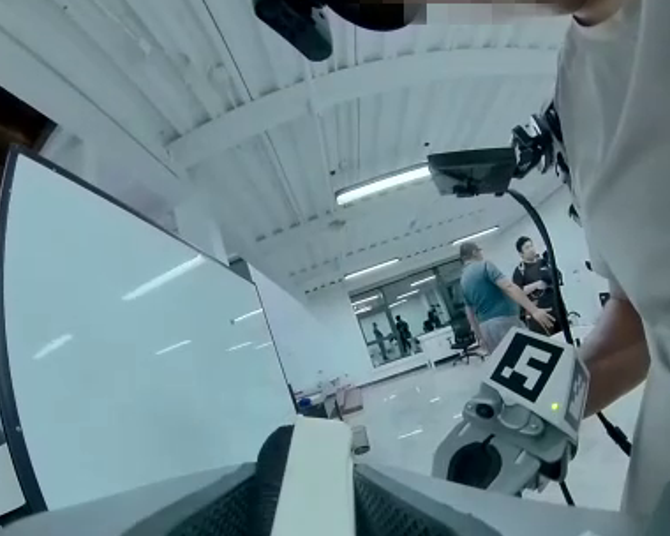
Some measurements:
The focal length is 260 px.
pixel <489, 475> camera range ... 0.17 m.
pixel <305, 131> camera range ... 2.05 m.
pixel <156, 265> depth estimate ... 0.64 m.
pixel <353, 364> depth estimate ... 4.39 m.
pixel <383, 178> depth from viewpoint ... 2.53 m.
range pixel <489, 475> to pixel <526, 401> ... 0.07 m.
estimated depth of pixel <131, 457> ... 0.27 m.
